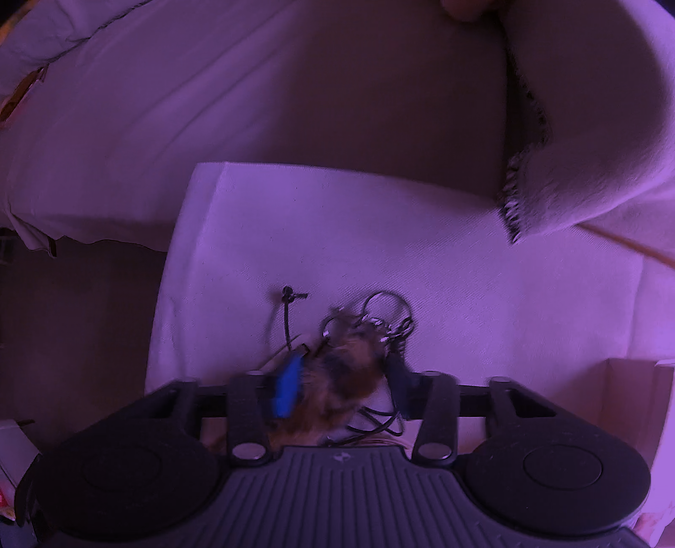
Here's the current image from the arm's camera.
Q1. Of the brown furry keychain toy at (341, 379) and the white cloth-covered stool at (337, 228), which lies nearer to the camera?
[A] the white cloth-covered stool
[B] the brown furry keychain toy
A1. B

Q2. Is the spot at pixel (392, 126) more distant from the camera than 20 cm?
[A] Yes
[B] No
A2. A

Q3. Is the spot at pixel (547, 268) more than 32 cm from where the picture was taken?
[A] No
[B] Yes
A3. A

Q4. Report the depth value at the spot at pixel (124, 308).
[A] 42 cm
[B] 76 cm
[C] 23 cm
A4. B

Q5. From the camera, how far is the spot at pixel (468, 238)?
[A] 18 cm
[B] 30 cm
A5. A

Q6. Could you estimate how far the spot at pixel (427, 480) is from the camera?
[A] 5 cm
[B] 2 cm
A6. A

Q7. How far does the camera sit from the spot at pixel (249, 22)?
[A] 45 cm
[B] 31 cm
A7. B

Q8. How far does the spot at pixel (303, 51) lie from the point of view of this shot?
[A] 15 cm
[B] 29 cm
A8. B

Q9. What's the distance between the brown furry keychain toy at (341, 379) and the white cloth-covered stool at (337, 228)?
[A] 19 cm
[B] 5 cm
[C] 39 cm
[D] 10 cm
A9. D

